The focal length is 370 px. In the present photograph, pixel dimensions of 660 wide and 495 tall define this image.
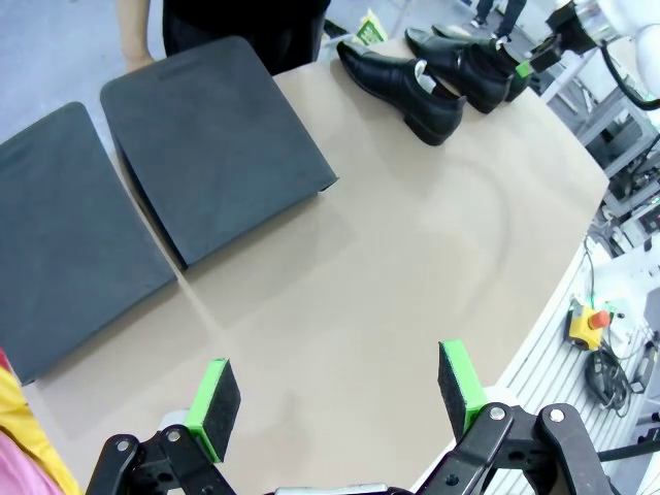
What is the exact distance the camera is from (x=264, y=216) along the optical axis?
0.41 meters

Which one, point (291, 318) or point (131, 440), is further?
point (291, 318)

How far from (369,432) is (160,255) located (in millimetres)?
310

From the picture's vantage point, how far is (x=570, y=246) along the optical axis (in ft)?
2.07

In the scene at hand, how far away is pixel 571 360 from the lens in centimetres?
69.5

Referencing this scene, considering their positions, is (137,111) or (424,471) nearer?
(137,111)

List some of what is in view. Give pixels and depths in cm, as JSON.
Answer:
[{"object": "yellow button box", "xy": [589, 321], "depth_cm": 66.8}]

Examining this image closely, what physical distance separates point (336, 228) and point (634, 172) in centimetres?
270.4

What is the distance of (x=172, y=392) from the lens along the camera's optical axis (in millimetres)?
370

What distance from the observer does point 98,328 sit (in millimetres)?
318

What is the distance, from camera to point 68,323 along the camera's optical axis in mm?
304

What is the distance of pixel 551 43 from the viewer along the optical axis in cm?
48.8

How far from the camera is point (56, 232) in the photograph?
31.4 centimetres

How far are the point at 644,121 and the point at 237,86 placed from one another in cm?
219.8

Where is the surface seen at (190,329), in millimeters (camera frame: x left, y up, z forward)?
(164, -88, 403)

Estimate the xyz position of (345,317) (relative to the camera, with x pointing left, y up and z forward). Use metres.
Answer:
(-0.016, -0.079, 0.460)

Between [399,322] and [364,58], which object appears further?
[364,58]

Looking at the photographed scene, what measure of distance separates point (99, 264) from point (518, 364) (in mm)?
719
